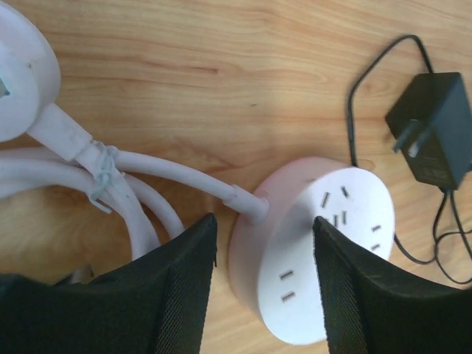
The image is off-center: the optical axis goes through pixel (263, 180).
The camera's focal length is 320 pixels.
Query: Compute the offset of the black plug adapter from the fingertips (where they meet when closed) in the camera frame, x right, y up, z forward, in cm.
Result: (10.0, 5.3, 3.8)
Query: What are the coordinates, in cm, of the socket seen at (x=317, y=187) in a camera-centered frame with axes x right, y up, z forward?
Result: (2.5, -0.3, 15.0)
